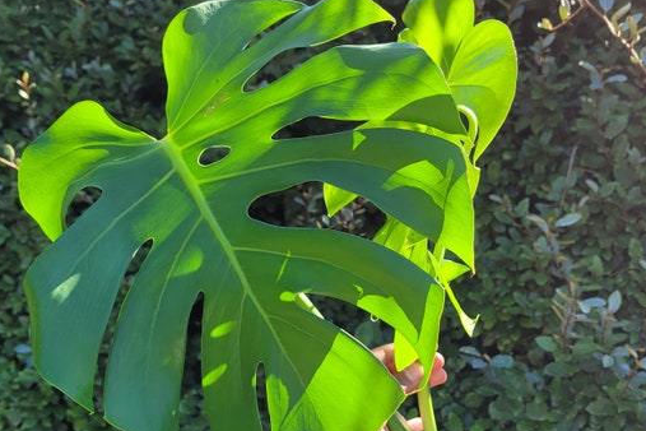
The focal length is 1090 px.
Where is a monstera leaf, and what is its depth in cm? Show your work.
Position in the image: (237, 246)
Edge pixels: (119, 426), (386, 13)
Size in pixels = sqrt((386 - 119)^2 + (426 - 13)^2) = 492 px
Physical size ≈ 40.8 cm
Distance from the camera = focal length * physical size / size in pixels = 1090 * 40.8 / 492 = 90.4 cm
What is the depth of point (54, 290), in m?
0.87
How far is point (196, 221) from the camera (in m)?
0.93
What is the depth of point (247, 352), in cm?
91.6
